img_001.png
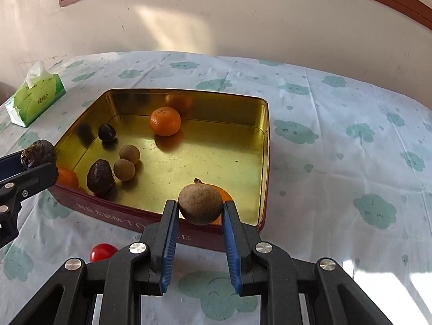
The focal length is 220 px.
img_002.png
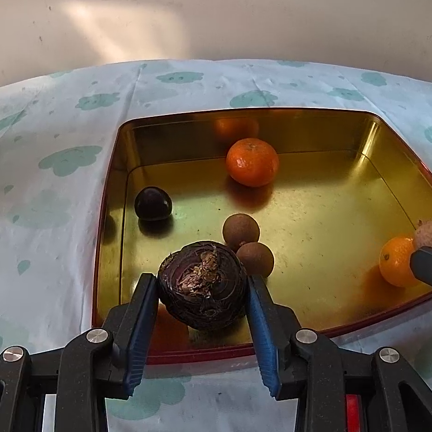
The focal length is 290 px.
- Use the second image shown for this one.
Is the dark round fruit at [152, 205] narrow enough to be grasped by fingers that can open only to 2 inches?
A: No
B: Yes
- B: Yes
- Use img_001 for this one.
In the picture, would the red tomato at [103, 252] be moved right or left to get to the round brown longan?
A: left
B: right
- B: right
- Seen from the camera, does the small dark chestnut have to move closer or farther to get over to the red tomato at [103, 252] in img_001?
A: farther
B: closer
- B: closer
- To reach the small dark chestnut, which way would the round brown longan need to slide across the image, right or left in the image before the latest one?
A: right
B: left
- B: left
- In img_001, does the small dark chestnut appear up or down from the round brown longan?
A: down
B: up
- B: up
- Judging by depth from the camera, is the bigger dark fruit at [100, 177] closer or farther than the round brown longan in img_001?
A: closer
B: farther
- B: farther
